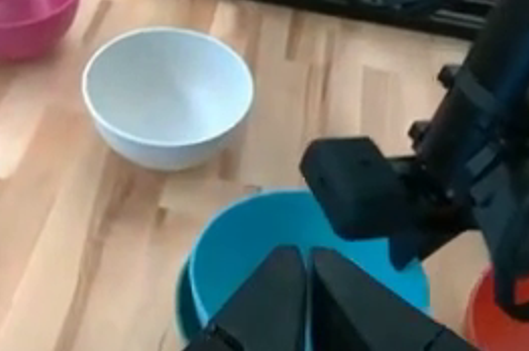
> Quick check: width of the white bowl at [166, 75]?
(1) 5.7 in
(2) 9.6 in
1
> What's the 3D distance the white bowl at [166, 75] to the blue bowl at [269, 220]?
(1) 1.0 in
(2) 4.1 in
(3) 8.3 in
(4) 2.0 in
3
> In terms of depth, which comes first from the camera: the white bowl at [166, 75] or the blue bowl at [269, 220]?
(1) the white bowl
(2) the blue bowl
2
